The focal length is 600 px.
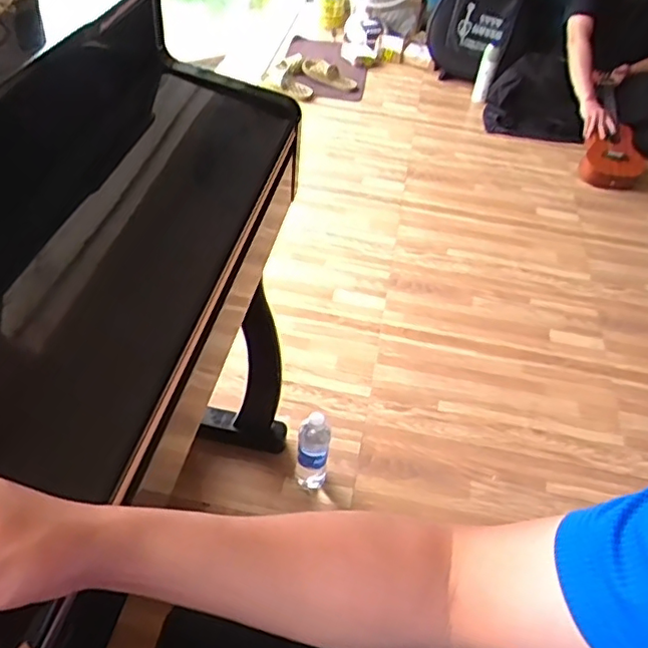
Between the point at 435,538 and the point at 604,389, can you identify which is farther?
the point at 604,389

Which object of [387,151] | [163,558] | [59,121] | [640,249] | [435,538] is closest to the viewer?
[163,558]

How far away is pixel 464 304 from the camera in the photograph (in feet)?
5.304

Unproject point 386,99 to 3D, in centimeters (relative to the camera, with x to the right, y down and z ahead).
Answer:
(23.0, -82.1, 221.1)

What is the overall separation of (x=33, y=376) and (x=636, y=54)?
2.233m

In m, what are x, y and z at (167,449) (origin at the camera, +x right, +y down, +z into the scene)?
(-0.328, 0.263, 1.257)

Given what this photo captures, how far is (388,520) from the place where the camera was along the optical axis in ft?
1.336

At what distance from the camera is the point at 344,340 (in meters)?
1.500

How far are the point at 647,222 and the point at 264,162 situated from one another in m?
1.536

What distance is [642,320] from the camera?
5.432 feet

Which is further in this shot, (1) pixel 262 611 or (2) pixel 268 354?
(2) pixel 268 354

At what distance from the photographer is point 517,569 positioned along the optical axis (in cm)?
36.1

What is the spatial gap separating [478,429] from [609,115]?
133.9cm

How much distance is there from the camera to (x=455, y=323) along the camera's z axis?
157.0 cm

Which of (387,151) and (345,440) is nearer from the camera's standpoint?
(345,440)

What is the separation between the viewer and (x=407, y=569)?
38.5 cm

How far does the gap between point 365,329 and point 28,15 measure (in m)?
1.061

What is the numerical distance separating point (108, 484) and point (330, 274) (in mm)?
781

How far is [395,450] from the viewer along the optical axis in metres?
1.309

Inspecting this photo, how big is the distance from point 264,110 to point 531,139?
5.058ft

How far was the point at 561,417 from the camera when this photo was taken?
140.2 cm

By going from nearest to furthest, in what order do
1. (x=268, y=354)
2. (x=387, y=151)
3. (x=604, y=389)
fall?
(x=268, y=354) < (x=604, y=389) < (x=387, y=151)

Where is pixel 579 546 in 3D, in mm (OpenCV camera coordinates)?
(144, 126, 340)
